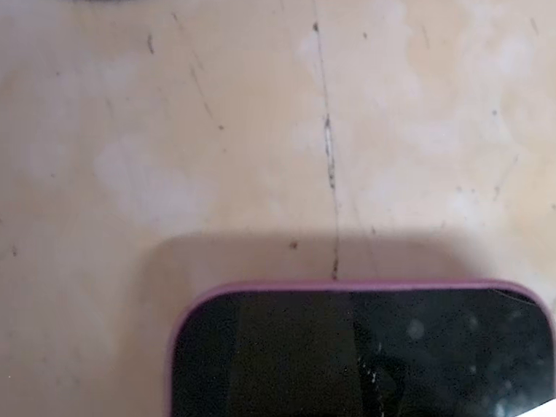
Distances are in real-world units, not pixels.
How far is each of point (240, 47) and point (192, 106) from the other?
0.054 feet

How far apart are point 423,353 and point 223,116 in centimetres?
6.4

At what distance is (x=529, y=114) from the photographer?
0.107 metres

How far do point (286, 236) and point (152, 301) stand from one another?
0.100ft

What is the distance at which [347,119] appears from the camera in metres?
0.111

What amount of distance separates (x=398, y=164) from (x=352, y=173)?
0.011 meters

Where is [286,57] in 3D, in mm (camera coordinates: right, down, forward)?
(3, -32, 114)

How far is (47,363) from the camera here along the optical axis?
110 millimetres

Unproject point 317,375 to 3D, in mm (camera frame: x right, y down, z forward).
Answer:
(7, 27, 84)

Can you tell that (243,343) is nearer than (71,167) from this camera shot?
Yes

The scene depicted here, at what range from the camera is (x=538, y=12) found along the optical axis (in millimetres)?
110

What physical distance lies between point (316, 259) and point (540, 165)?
0.055 meters

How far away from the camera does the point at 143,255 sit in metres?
0.111

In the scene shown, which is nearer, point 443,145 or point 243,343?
point 243,343

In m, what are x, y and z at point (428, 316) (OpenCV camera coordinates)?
(0.027, 0.018, 0.084)

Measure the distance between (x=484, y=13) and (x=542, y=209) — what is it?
0.045 metres

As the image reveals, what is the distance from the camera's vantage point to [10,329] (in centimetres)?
11.1

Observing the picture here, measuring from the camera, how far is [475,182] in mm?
106

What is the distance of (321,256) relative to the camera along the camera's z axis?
0.352 ft

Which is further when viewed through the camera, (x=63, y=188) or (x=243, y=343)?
(x=63, y=188)

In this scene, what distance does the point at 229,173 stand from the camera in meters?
0.111
